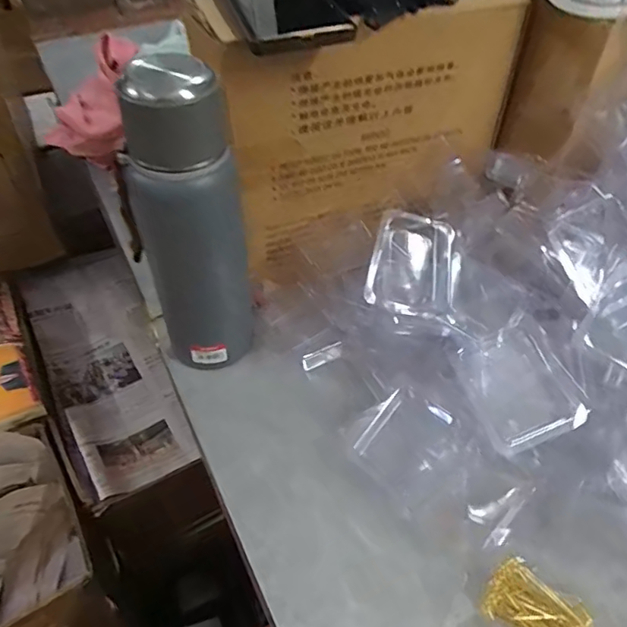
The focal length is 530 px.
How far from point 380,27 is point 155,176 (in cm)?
21.7

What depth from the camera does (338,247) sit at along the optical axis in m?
0.584

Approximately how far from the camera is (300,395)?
20.20 inches

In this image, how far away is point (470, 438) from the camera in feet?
1.525

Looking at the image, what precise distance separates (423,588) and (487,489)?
0.312ft

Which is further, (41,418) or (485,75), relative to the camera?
(41,418)

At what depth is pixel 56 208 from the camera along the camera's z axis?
1126 mm

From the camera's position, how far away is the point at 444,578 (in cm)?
40.8

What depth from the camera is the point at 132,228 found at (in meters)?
0.439

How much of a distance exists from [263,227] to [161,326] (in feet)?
0.521

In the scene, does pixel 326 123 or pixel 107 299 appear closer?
pixel 326 123

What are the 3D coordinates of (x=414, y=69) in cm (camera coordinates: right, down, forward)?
(8.9, -21.5, 47.0)

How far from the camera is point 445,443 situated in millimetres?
465

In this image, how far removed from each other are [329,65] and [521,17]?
0.608 ft

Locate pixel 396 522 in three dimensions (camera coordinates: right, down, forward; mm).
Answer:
(68, 171, 437)

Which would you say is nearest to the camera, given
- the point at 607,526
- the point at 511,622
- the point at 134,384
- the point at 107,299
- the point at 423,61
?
the point at 511,622

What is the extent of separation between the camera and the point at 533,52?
19.73 inches

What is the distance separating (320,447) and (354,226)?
0.775 ft

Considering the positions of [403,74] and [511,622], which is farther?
[403,74]

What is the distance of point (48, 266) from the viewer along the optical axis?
1.107m

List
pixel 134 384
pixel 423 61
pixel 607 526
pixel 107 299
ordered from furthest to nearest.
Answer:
pixel 107 299
pixel 134 384
pixel 423 61
pixel 607 526

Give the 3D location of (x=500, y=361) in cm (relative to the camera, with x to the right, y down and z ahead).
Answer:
(16.9, 4.4, 48.2)

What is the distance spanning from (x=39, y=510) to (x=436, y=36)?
3.030 feet
